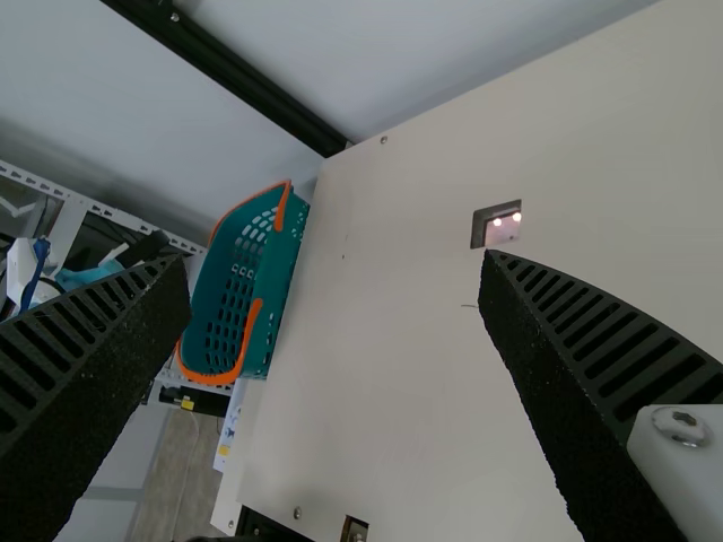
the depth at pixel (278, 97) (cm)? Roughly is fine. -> Around 74 cm.
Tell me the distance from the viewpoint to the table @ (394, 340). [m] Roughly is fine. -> 0.55 m.
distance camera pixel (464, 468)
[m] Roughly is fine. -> The camera is 0.42 m from pixel (464, 468).
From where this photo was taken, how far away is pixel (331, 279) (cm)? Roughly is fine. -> Somewhere near 69 cm.
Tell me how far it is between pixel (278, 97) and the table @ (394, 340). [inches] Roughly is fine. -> It comes to 18 in.
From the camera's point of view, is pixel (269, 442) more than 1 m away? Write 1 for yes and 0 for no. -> 0
